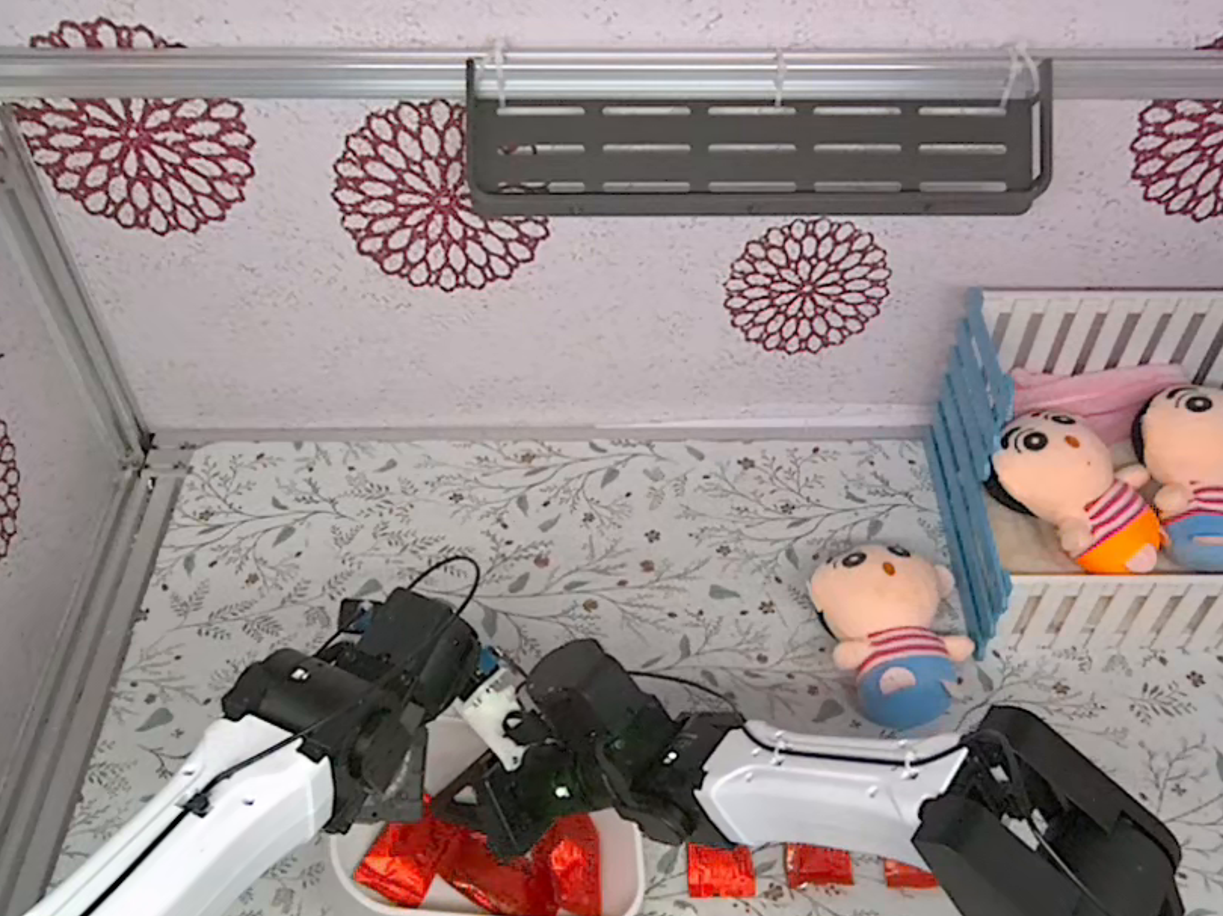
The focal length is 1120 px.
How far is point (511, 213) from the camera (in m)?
1.08
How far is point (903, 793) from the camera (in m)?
0.57
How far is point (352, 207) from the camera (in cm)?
107.0
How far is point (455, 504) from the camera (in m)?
1.18
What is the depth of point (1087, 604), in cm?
100.7
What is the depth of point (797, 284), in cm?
115.3
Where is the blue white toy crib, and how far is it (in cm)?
(1115, 473), 104.6 cm
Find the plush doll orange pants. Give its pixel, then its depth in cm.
(1057, 465), 103.5 cm
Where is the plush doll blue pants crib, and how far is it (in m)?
(1210, 445), 1.017 m
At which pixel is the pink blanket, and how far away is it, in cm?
(1115, 400), 112.2 cm
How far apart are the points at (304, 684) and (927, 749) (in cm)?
32.5
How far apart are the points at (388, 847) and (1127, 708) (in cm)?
66.8
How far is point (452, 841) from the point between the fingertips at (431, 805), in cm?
3.4
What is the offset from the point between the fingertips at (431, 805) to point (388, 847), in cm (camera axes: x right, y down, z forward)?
-2.7, 2.5, -3.1
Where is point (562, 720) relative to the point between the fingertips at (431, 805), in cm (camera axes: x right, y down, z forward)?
10.9, -8.8, -13.5
